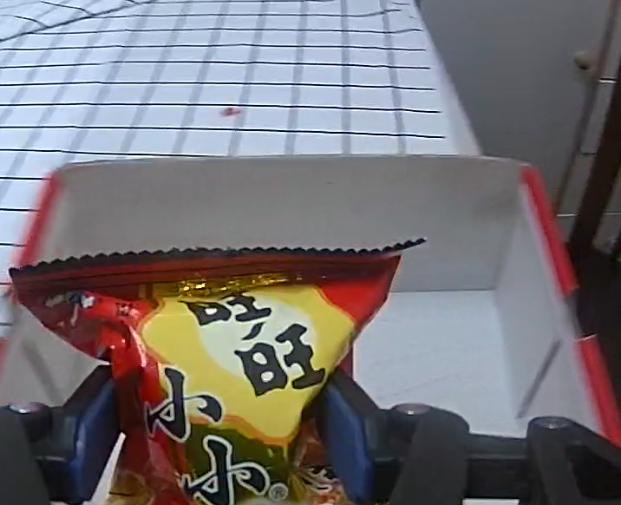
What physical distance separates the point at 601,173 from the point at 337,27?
0.437 metres

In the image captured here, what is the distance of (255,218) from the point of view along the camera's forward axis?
1.268ft

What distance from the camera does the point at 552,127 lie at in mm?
932

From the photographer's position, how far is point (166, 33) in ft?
2.268

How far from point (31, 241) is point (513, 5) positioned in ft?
2.320

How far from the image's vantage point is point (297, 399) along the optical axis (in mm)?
125

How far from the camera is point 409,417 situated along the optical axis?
104mm

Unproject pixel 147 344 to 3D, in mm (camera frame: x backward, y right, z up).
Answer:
(-126, -32, -19)

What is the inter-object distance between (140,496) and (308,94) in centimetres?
52.1

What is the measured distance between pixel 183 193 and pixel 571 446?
31.3 centimetres

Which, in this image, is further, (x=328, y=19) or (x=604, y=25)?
(x=604, y=25)

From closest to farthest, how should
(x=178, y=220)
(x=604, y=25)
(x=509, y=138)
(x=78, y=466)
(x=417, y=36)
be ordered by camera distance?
(x=78, y=466)
(x=178, y=220)
(x=417, y=36)
(x=604, y=25)
(x=509, y=138)

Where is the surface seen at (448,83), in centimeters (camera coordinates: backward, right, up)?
(-61.9, 14.0, 16.5)

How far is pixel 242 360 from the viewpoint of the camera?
0.128m

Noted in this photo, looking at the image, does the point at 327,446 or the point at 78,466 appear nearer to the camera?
the point at 78,466

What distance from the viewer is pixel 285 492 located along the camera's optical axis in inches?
4.82

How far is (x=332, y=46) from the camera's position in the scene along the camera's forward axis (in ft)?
2.195

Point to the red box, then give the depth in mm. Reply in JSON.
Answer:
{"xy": [553, 246], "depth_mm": 320}
